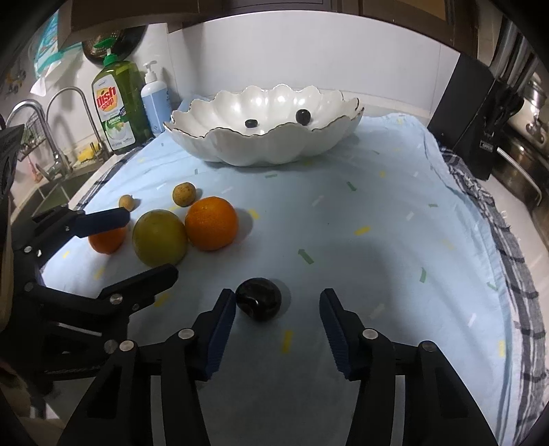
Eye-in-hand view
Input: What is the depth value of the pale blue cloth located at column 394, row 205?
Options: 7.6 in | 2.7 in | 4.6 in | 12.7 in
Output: 7.6 in
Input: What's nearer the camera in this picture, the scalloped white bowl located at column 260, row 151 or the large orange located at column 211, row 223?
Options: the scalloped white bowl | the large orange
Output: the large orange
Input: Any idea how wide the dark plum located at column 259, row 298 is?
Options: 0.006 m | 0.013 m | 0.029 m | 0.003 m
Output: 0.029 m
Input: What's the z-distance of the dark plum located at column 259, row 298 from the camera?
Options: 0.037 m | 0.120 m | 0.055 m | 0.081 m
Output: 0.120 m
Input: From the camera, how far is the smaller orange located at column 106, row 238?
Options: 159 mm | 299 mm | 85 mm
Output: 159 mm
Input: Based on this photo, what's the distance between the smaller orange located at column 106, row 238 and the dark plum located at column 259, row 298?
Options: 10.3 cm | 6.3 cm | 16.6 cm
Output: 16.6 cm
